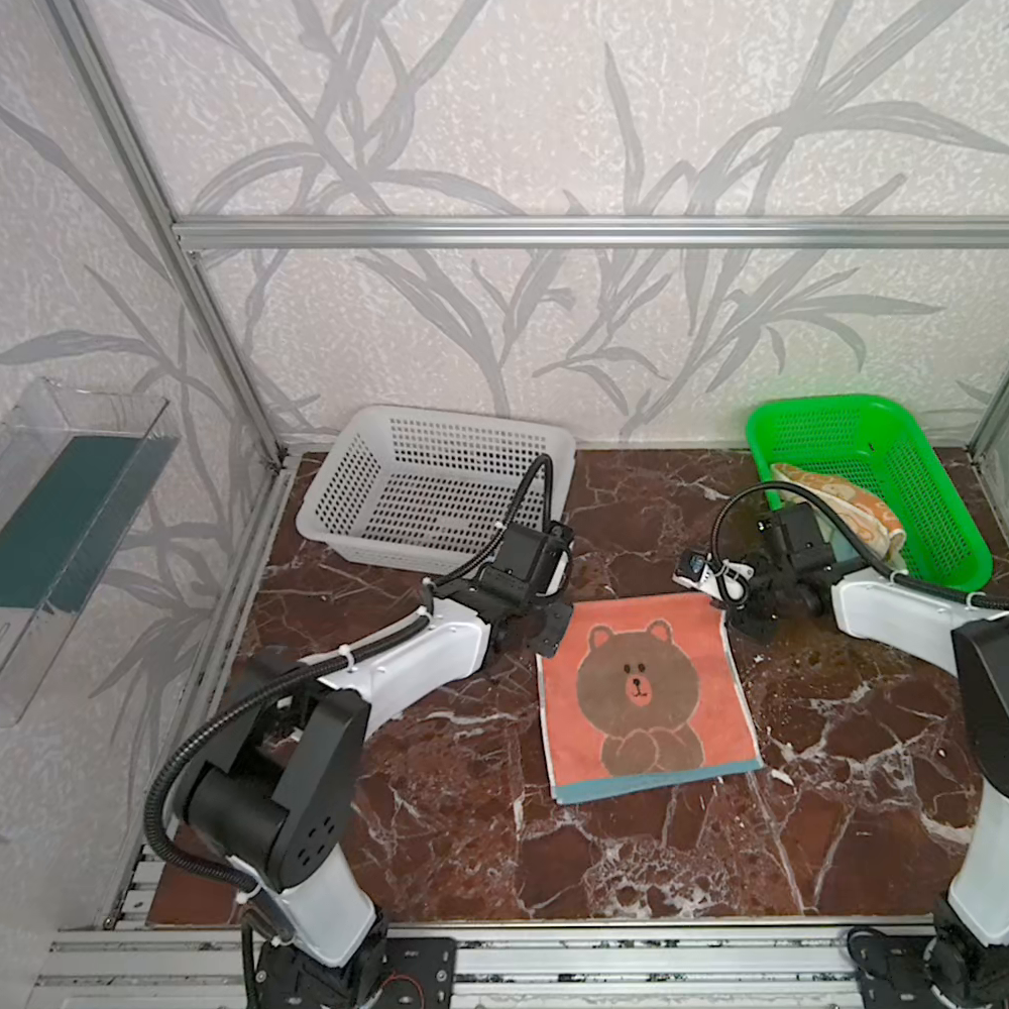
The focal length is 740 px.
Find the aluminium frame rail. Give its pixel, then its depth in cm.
(190, 232), 95.9 cm
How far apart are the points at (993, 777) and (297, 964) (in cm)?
63.1
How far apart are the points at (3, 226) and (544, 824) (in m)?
0.831
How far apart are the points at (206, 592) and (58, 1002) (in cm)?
51.0
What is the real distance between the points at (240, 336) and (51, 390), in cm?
35.8
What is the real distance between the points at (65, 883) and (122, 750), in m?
0.148
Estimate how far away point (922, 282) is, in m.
1.056
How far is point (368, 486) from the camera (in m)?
1.161
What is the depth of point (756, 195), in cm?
95.7
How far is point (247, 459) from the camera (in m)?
1.222
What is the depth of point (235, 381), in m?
1.128
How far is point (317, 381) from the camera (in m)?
1.175
